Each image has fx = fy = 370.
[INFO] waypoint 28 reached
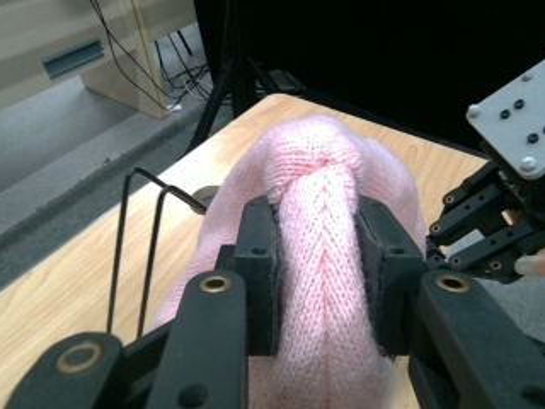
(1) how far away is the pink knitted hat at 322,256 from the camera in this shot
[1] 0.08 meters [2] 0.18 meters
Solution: 1
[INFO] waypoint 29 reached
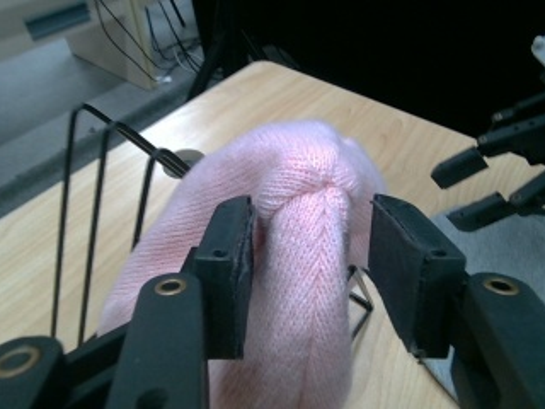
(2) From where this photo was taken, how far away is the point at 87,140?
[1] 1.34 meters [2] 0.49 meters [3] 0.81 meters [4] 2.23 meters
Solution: 1
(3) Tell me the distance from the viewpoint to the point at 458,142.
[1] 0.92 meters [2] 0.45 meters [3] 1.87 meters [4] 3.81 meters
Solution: 2
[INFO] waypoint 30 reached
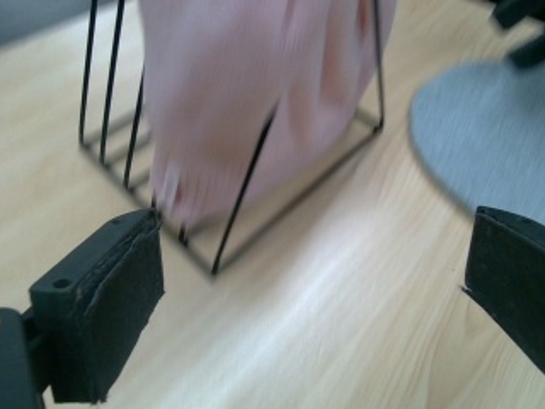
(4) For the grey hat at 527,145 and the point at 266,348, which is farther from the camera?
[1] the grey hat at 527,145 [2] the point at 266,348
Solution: 1
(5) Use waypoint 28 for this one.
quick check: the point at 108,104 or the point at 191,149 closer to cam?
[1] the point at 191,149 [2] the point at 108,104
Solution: 1
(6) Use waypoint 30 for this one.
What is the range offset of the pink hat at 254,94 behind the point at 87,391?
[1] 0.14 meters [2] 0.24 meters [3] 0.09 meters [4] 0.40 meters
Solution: 3
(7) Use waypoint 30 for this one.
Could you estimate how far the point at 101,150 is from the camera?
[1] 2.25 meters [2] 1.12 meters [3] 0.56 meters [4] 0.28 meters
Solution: 4
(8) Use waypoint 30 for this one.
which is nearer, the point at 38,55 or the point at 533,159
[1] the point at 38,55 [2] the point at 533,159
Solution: 2
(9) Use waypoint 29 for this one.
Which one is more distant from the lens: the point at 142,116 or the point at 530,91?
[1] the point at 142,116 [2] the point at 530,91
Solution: 1
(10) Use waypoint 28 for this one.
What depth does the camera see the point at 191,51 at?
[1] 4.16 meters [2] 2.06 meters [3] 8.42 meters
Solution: 2
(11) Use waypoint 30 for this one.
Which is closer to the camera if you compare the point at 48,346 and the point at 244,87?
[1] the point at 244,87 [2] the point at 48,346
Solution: 2
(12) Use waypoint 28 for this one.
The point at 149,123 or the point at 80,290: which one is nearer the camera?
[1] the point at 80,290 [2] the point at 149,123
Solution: 1
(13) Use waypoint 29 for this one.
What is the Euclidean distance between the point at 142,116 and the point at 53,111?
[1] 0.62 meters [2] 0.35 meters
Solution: 2
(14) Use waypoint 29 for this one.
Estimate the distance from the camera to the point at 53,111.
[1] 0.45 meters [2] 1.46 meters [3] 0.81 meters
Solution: 2
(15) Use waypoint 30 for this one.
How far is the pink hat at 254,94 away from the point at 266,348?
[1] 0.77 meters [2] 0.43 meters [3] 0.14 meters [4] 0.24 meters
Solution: 3
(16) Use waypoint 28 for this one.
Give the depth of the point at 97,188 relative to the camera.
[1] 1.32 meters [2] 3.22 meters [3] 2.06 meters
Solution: 1
